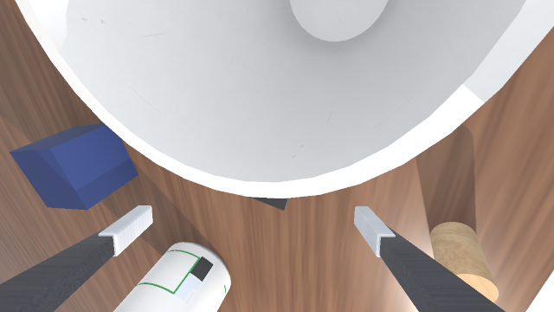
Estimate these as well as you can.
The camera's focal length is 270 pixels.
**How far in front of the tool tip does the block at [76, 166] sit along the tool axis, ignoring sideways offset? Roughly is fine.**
5 centimetres in the pointing direction.

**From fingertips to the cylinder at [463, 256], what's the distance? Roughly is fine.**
Approximately 10 centimetres.

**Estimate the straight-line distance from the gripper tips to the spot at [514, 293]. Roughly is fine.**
Approximately 16 centimetres.

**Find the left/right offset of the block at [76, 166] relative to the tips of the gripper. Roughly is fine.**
About 12 centimetres to the left.

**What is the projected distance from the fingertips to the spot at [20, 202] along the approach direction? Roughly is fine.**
18 centimetres along the approach axis.

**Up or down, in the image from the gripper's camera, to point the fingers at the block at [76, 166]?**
I'd say up.

